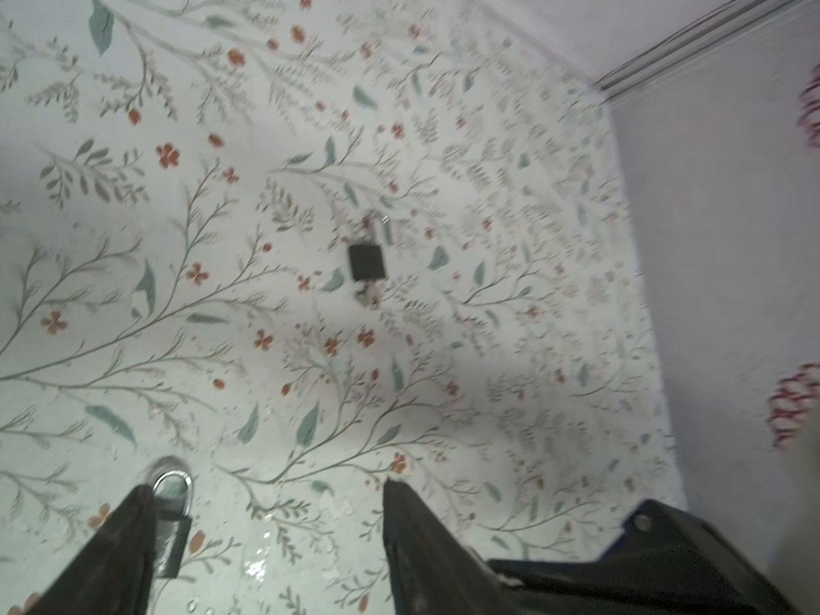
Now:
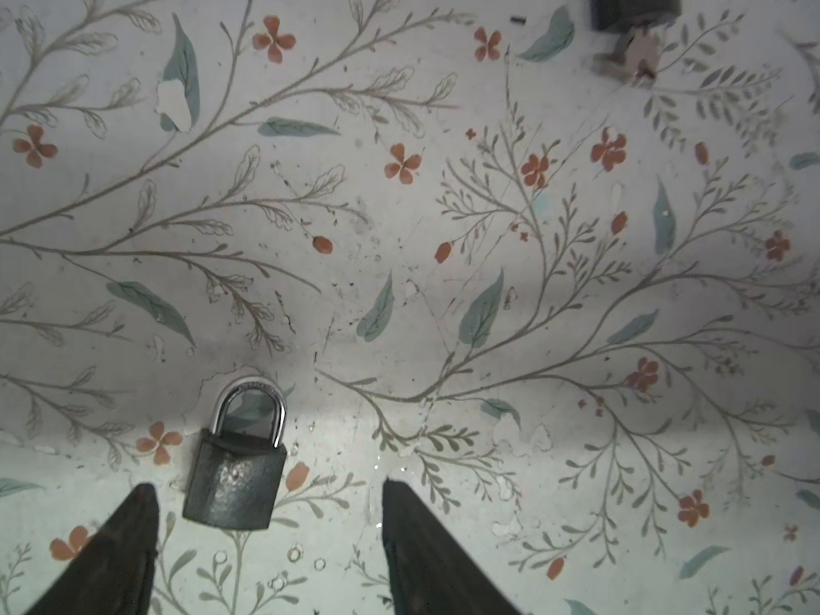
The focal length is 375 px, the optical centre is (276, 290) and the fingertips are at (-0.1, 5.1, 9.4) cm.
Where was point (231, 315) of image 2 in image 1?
[162, 427]
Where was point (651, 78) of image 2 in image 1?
[378, 304]
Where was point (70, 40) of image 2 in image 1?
[85, 267]
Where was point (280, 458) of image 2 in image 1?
[188, 525]
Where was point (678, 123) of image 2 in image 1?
[396, 325]
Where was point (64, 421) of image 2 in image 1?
[39, 505]
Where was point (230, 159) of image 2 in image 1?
[169, 334]
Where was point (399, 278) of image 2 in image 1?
[262, 404]
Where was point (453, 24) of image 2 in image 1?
[287, 273]
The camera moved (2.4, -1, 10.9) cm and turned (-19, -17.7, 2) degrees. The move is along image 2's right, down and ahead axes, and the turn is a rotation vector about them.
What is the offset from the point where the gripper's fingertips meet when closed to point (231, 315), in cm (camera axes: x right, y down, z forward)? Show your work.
Same point in image 1: (162, 427)
Lens distortion: small
Without the rotation = (162, 427) rotated by (19, 17.7, -2) degrees = (287, 295)
Shift in x = 287 - 231 = 56 px
Pixels from centre = 287 - 276 = 11 px
Depth = (focal length · move right - pixels from centre · move ahead) / shift = (375 · 2.4 - 11 · 10.9) / 56 = (900 - 119.9) / 56 = 780.1 / 56 = 13.9 cm
Right of the camera = (x - centre x) · depth / focal length = (231 - 276) · 13.9 / 375 = -1.7 cm
Down from the camera = (y - centre y) · depth / focal length = (315 - 290) · 13.9 / 375 = 0.9 cm
Offset = (right, down, depth) - fingertips = (-1.7, 0.9, 13.9) - (-0.1, 5.1, 9.4) = (-1.6, -4.2, 4.5) cm
Between the fingers? no
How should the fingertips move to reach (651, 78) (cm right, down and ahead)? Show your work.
Same point in image 1: (378, 304)
Lens distortion: small
Without the rotation = (378, 304) rotated by (19, 17.7, -2) degrees = (527, 161)
Shift in x = 527 - 651 = -124 px
Pixels from centre = 527 - 276 = 251 px
Depth = (focal length · move right - pixels from centre · move ahead) / shift = (375 · 2.4 - 251 · 10.9) / (-124) = (900 - 2735.9) / (-124) = -1835.9 / (-124) = 14.8 cm
Right of the camera ≈ 14.9 cm
Down from the camera ≈ -7.8 cm
Offset = (right, down, depth) - fingertips = (14.9, -7.8, 14.8) - (-0.1, 5.1, 9.4) = (15.0, -12.9, 5.4) cm
Between the fingers? no
